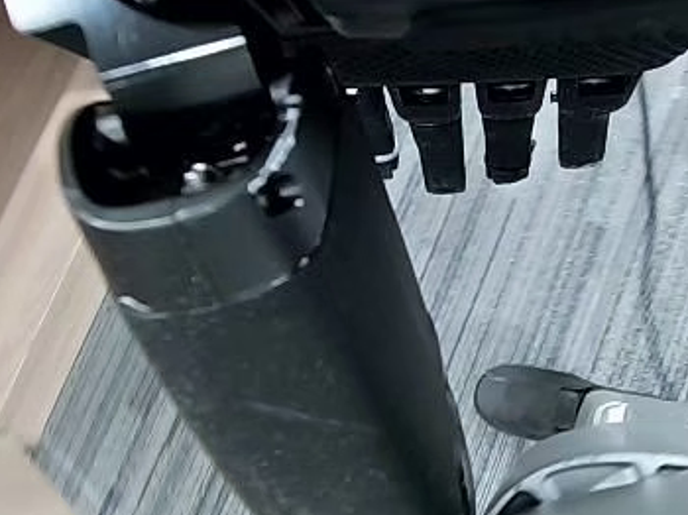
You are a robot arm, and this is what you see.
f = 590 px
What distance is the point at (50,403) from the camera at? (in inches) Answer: 28.3 inches
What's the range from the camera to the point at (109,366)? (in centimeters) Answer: 70.7 centimeters
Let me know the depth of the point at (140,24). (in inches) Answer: 2.3 inches
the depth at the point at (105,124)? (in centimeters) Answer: 6.6 centimeters
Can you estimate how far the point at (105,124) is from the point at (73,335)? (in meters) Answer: 0.706 meters
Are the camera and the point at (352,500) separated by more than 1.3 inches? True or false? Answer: true
